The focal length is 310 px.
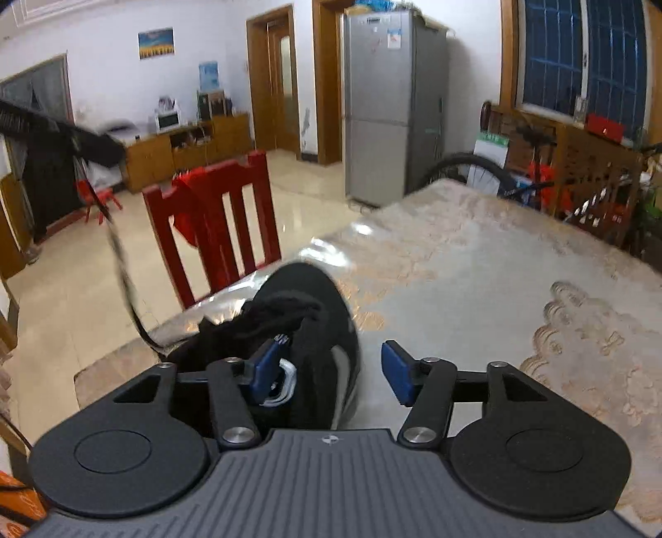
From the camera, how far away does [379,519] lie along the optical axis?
0.122 feet

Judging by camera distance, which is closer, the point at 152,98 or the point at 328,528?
the point at 328,528

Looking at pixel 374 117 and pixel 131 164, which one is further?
pixel 131 164

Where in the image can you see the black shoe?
(308,327)

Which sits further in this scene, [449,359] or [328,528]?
[449,359]

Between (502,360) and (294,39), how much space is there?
11.588 feet

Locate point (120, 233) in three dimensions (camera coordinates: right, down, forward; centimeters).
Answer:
(-184.9, -32.9, 226.3)

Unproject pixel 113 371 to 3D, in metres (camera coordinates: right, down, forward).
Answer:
(-0.244, 0.113, 0.272)

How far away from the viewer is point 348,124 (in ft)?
6.743

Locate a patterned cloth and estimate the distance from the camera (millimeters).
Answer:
(476, 265), 415 millimeters

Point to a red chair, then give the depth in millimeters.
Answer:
(215, 224), 777 millimeters

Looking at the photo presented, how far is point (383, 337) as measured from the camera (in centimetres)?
31.6

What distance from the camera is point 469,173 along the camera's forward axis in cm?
165.2

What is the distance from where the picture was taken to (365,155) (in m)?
2.109

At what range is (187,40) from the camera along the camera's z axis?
8.781 ft

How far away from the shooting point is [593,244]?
1.503 feet

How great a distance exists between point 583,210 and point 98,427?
155.5cm

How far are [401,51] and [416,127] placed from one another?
52.4 centimetres

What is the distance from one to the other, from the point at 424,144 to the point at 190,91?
294.5cm

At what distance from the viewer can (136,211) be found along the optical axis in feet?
8.763
